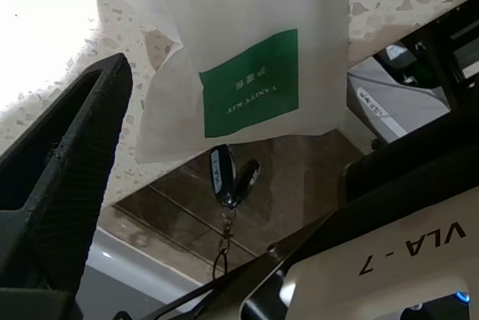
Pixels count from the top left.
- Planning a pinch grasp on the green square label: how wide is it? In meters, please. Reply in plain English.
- The width of the green square label is 0.028 metres.
